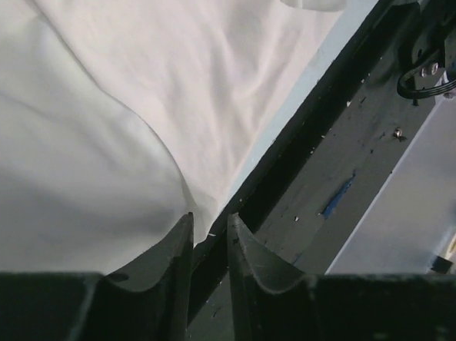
If the gripper moves 3 centimeters in the direction it points, is it still short of the cloth at x=205, y=68, or not?
Answer:
Yep
sideways offset the cloth at x=205, y=68 vs gripper
Use centimeters. Number only. Use signs: + is right.
Answer:
-0.1
